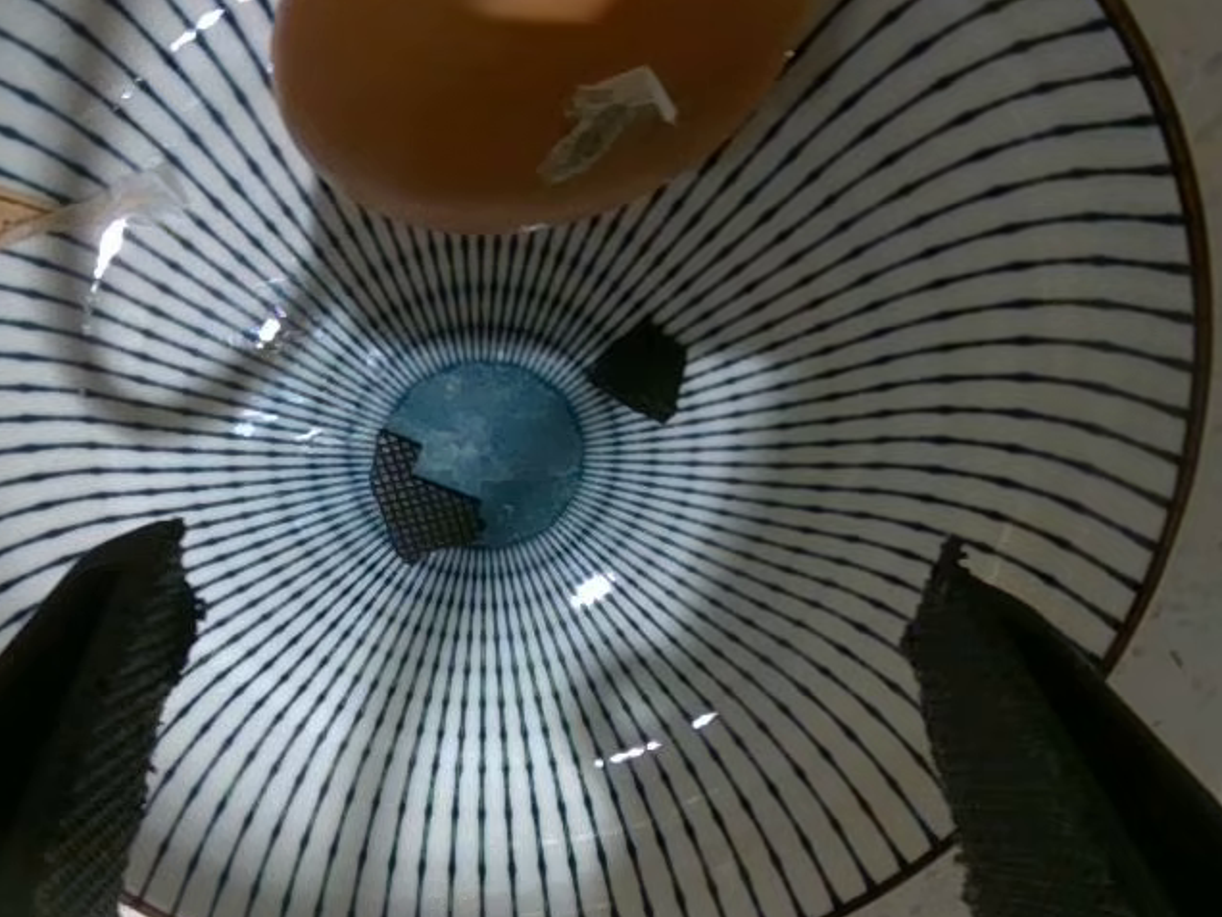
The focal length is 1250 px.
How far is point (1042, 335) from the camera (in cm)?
16.7
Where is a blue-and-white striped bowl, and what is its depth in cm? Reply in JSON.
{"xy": [544, 762], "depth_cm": 21.8}
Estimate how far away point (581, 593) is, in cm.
20.1
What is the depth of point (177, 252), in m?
0.175
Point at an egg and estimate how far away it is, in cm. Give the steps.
Pixel: (510, 89)
Edge pixels: (277, 95), (765, 95)
Size in pixels = 765 - 277 = 488 px
True size: about 5.1 cm
Distance from the camera = focal length * true size / size in pixels = 1250 * 5.1 / 488 = 13.1 cm
